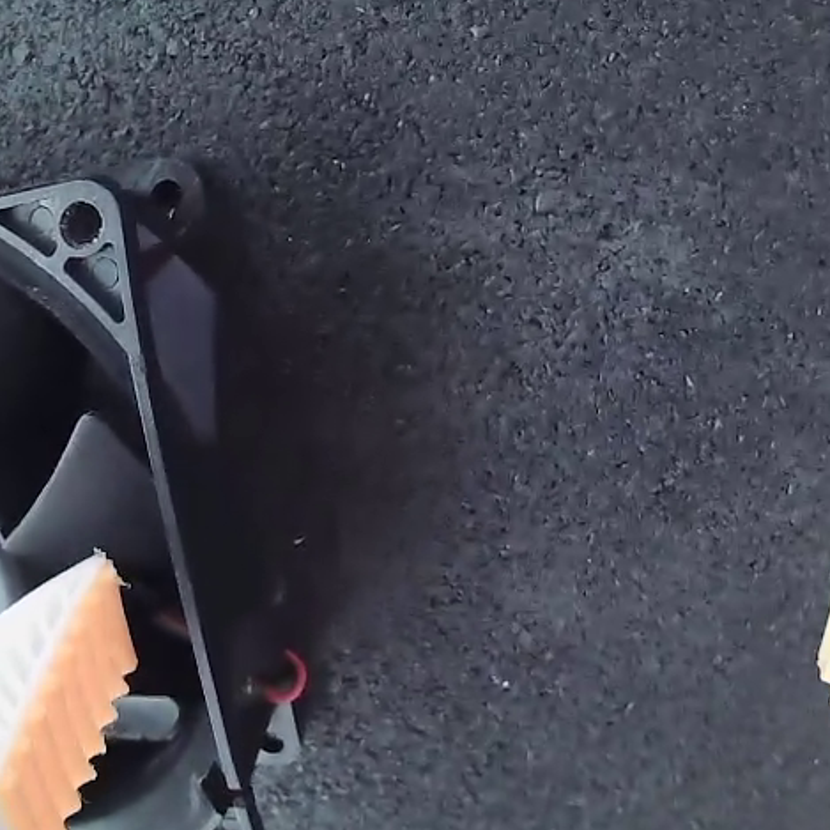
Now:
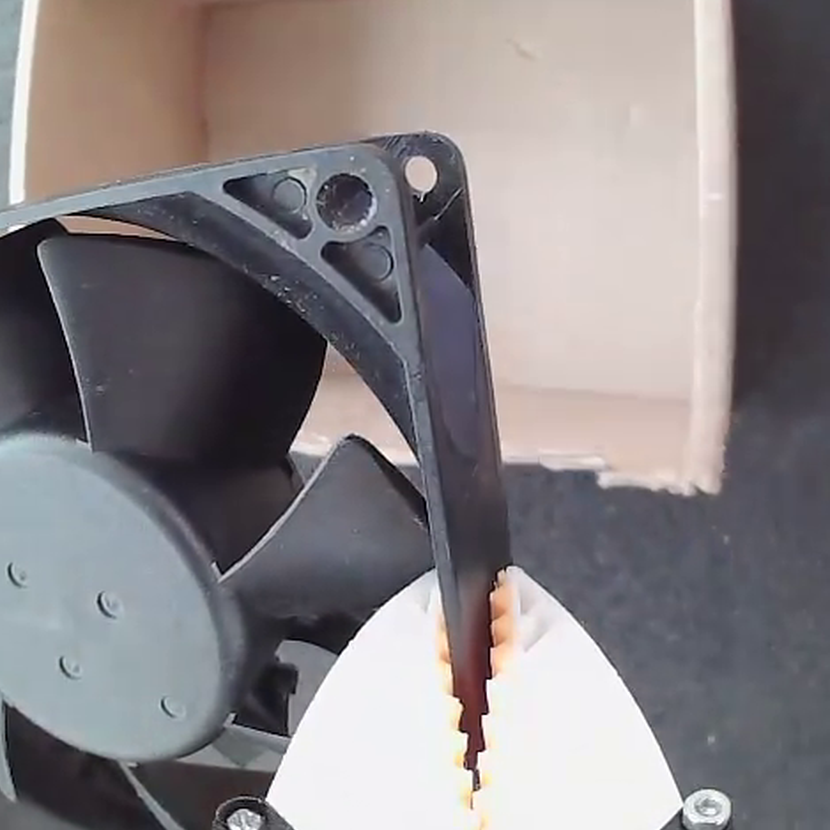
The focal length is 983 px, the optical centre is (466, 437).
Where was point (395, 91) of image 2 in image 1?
out of view
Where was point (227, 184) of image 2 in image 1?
moved
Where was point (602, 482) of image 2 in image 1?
out of view
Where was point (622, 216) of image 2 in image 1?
out of view
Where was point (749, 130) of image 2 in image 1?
out of view
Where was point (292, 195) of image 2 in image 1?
moved
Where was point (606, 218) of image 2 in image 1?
out of view
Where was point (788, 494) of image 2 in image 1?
out of view
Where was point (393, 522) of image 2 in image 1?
moved
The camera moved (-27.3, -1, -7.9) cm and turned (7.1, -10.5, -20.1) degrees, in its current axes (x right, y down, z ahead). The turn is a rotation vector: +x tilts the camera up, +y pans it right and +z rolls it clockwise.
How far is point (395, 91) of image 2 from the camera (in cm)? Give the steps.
Match in image 1: out of view, so can't triangulate
Depth by eye ≈ 27.7 cm
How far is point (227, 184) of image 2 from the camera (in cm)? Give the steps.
Match in image 1: it moved, so can't triangulate
Depth by eye ≈ 12.1 cm
